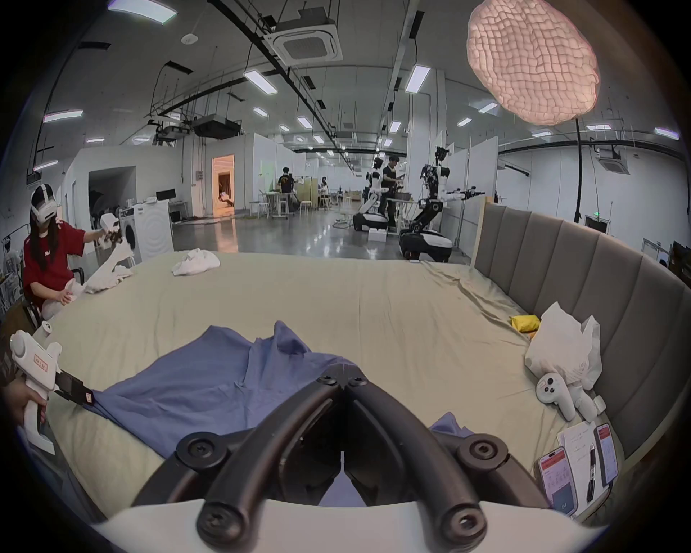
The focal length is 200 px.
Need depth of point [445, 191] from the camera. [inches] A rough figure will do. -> 85 inches
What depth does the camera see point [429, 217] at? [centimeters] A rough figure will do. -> 242 centimeters
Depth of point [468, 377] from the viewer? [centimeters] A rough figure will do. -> 34 centimeters
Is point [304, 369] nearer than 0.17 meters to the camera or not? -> nope
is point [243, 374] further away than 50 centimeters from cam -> nope
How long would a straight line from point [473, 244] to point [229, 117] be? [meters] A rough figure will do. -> 7.76 meters
